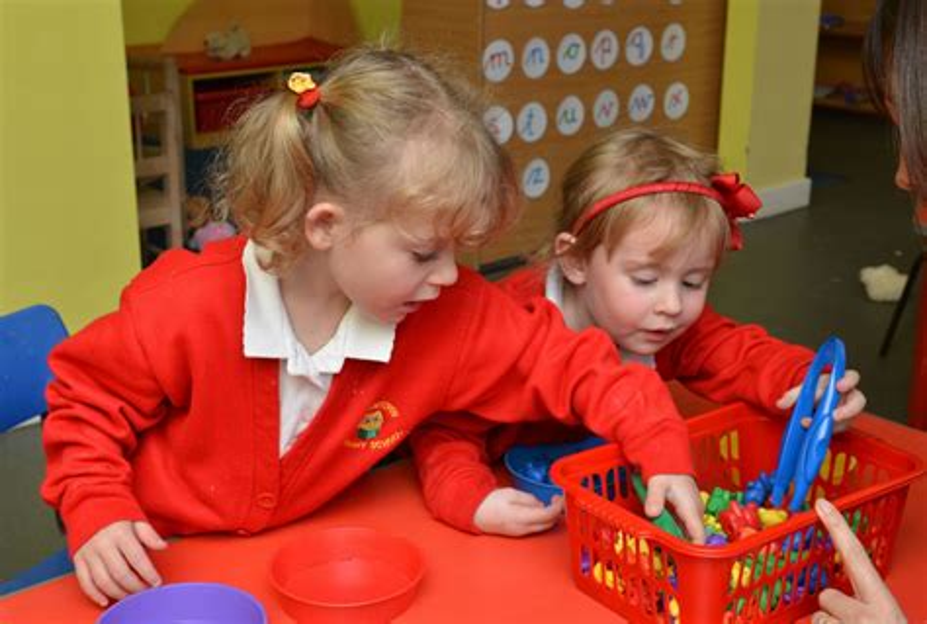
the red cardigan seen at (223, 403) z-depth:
1.41 m
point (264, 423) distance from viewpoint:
1.41 m
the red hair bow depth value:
1.55 m
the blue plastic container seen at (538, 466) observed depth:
1.51 m
